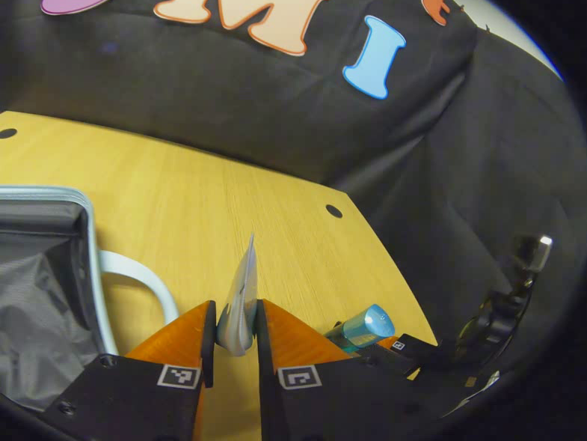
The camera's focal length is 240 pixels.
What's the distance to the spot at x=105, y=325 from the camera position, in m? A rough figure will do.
Estimated at 0.12 m.
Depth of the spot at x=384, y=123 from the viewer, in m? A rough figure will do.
It's 0.62 m away.
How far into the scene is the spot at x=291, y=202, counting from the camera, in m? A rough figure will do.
About 0.56 m.
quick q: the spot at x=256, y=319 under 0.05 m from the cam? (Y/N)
N
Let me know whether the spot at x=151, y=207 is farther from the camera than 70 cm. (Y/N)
N
